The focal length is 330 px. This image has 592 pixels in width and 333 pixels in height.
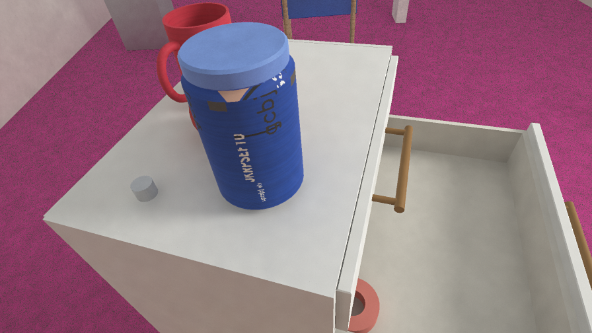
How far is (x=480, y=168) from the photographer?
0.565m

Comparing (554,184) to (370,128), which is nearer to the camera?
(370,128)

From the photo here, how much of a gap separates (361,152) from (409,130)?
124mm

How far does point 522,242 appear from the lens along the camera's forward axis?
458 mm

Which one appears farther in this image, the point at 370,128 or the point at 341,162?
the point at 370,128

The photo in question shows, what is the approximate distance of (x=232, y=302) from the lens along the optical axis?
0.315 metres

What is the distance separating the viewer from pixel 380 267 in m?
0.451

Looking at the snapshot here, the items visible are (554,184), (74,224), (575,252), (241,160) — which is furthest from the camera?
(554,184)

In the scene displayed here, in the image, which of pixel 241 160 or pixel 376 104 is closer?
pixel 241 160

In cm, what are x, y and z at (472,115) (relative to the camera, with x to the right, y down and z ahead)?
(120.1, -34.3, 224.5)

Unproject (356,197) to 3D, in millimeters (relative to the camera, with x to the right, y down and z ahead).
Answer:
(56, 28, 305)

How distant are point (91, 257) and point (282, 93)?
0.284m

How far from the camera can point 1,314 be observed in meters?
1.494

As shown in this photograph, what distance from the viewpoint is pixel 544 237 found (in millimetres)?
401

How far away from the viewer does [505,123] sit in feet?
7.110

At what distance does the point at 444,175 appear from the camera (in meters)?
0.560

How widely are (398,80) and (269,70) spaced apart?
2627 mm

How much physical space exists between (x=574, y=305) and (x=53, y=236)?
7.115 ft

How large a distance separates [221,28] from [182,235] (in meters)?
0.175

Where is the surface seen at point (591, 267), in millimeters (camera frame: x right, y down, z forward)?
(343, 118, 383)

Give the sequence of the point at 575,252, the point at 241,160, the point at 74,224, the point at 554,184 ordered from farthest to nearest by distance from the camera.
the point at 554,184 > the point at 575,252 > the point at 74,224 > the point at 241,160

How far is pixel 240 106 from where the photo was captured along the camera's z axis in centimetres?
21.8

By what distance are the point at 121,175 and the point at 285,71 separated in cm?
22.6
